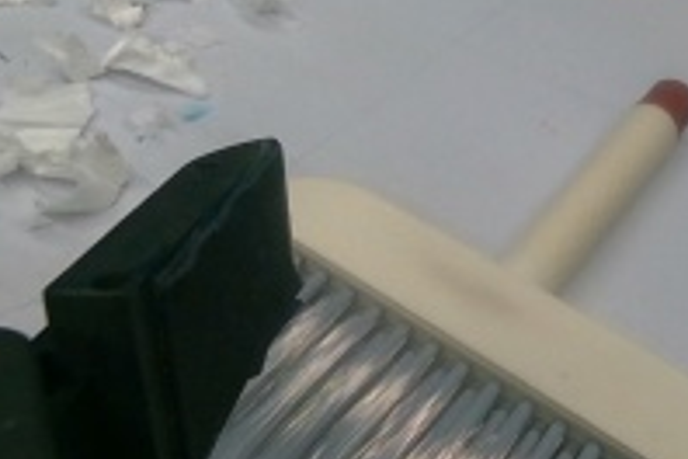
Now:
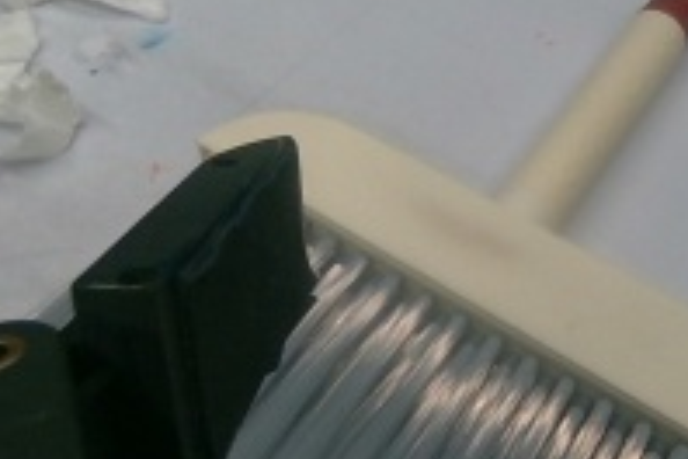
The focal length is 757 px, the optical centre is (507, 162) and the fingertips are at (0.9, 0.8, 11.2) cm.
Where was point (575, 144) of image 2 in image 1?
[573, 219]
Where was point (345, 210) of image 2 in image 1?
[362, 264]
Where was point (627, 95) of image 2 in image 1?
[622, 178]
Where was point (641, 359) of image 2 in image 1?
[627, 408]
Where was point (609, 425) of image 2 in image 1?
out of view
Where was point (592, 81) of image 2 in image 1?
[590, 164]
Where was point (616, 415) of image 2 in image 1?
out of view
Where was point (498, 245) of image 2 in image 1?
[501, 302]
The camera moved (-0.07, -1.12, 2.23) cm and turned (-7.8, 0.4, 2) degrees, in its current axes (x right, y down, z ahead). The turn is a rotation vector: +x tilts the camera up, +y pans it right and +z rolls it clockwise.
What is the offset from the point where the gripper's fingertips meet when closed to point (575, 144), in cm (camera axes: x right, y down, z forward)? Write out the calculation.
Match in image 1: (573, 219)
Lens distortion: small
Corrected for the turn = (573, 219) rotated by (7.8, -0.4, -2) degrees = (568, 114)
Shift in y = 114 − 144 = -30 px
Pixels from centre = 114 − 162 = -48 px
Depth = (focal length × move down − pixels from centre × move ahead) ÷ shift = (757 × (-1.12) − (-48) × 2.23) ÷ (-30) = (-847.84 − (-107.04)) ÷ (-30) = -740.8 ÷ (-30) = 24.7 cm
Right of the camera = (x − centre x) × depth ÷ focal length = (575 − 507) × 24.7 ÷ 757 = 2.2 cm
Down from the camera = (y − centre y) × depth ÷ focal length = (144 − 162) × 24.7 ÷ 757 = -0.6 cm
From the fingertips = (right, down, depth) − fingertips = (2.2, -0.6, 24.7) − (0.9, 0.8, 11.2) = (1.3, -1.4, 13.5) cm
Would the fingertips close on that exact spot? no
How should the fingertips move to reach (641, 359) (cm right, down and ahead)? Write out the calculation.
Match in image 1: (627, 408)
Lens distortion: small
Corrected for the turn = (627, 408) rotated by (7.8, -0.4, -2) degrees = (624, 294)
Shift in y = 294 − 359 = -65 px
Pixels from centre = 294 − 162 = 132 px
Depth = (focal length × move down − pixels from centre × move ahead) ÷ shift = (757 × (-1.12) − 132 × 2.23) ÷ (-65) = (-847.84 − 294.36) ÷ (-65) = -1142.2 ÷ (-65) = 17.6 cm
Right of the camera = (x − centre x) × depth ÷ focal length = (641 − 507) × 17.6 ÷ 757 = 3.1 cm
Down from the camera = (y − centre y) × depth ÷ focal length = (359 − 162) × 17.6 ÷ 757 = 4.6 cm
From the fingertips = (right, down, depth) − fingertips = (3.1, 4.6, 17.6) − (0.9, 0.8, 11.2) = (2.2, 3.8, 6.4) cm
Would the fingertips close on that exact spot? no
